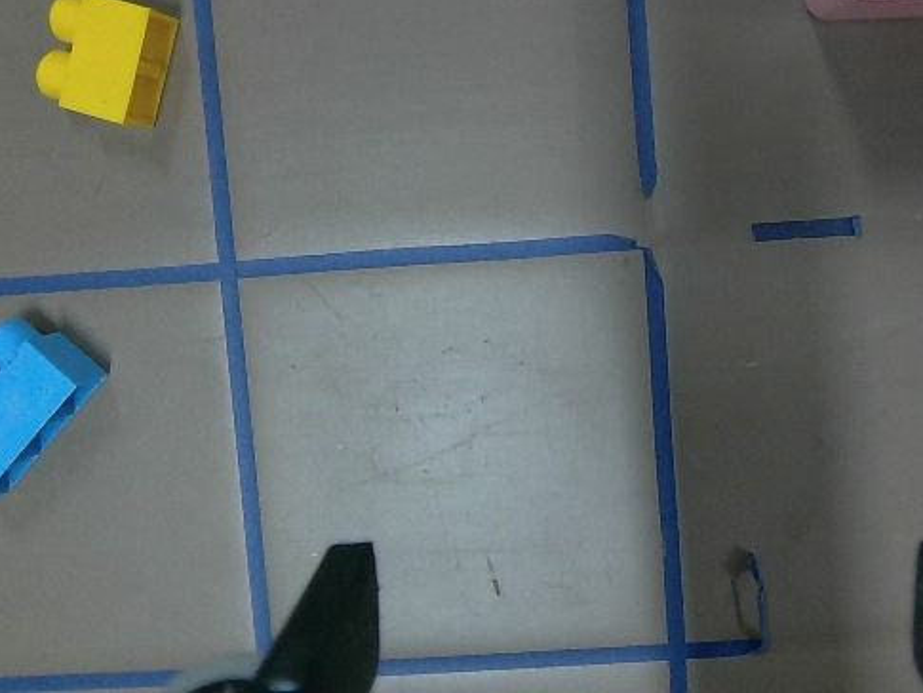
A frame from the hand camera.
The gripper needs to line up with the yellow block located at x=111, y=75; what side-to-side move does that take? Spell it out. twenty-six centimetres left
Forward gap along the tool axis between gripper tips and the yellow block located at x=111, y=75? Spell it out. thirty-one centimetres
